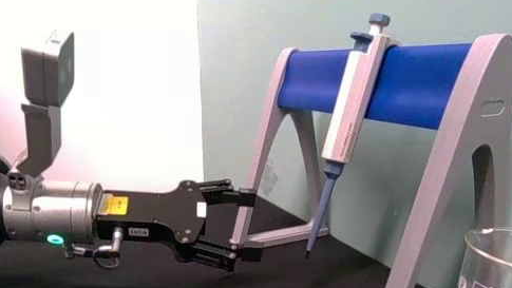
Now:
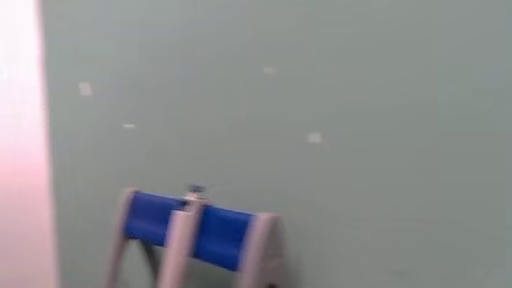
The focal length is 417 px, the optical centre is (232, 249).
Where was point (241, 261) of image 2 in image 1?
[441, 113]
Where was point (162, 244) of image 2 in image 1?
[329, 105]
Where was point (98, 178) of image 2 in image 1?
[249, 59]
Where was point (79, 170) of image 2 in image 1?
[229, 53]
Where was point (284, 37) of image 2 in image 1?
out of view
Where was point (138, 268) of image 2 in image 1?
[289, 160]
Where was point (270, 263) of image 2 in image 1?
[488, 114]
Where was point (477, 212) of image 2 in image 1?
out of view
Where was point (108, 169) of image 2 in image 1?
[261, 45]
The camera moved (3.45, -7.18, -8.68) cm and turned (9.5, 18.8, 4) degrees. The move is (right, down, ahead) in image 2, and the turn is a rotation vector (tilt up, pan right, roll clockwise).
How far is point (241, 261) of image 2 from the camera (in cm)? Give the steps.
Same point in image 1: (441, 113)
Lens distortion: small
Corrected for the turn = (441, 113) rotated by (-9.5, -18.8, -4) degrees = (278, 188)
Disparity in y = 188 − 261 = -73 px
Pixels from centre = 188 − 249 = -61 px
Depth = (focal length × move down − pixels from centre × move ahead) ÷ disparity = (417 × (-7.18) − (-61) × (-8.68)) ÷ (-73) = (-2994.06 − 529.48) ÷ (-73) = -3523.54 ÷ (-73) = 48.3 cm
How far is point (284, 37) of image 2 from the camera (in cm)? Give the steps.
Same point in image 1: out of view, so can't triangulate
Depth ≈ 51.1 cm
